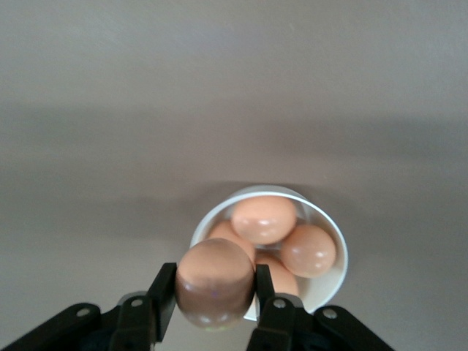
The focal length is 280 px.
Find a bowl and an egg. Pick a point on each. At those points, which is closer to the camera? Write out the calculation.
Bowl: at (317, 292), depth ≈ 23.4 cm
Egg: at (262, 219), depth ≈ 20.7 cm
Depths: 20.7 < 23.4
Closer to the camera: egg
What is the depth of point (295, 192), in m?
0.24
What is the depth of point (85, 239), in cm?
28.3
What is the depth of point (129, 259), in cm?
28.7
